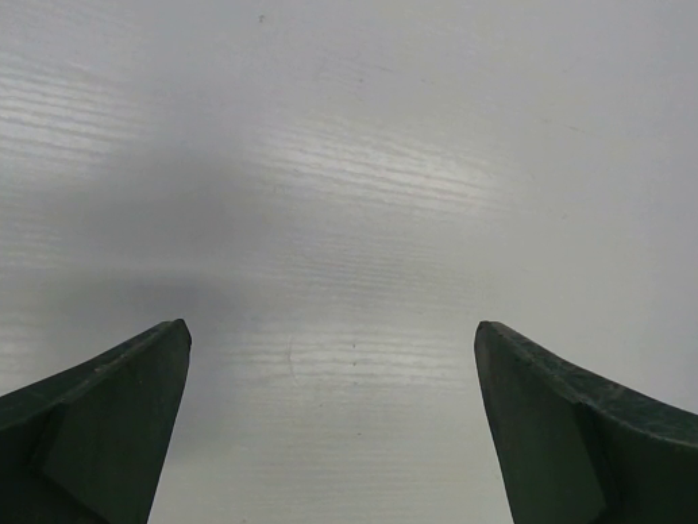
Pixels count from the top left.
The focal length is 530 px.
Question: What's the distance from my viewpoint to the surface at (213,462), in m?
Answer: ~0.217 m

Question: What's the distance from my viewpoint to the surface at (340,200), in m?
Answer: ~0.221 m

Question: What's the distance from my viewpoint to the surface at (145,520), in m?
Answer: ~0.121 m

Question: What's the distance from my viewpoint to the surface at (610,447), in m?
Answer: ~0.074 m

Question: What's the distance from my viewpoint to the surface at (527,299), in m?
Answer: ~0.267 m

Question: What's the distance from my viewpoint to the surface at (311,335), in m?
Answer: ~0.226 m

